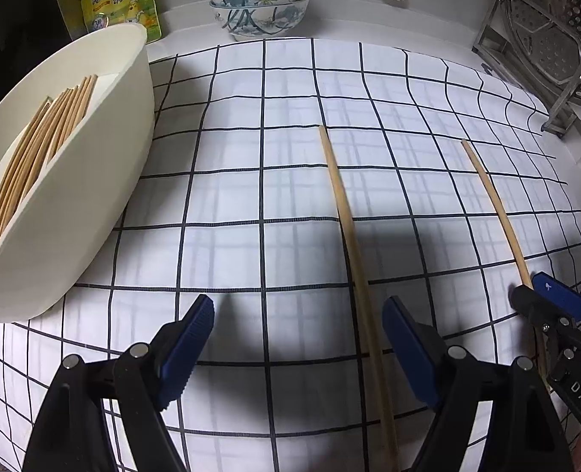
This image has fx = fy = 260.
sensor-to-point at [399, 252] distance (cm) = 14.3
the point at [521, 265] camera depth (cm) = 13.8
the point at [194, 241] to the point at [468, 310] straight line (cm) = 16.9
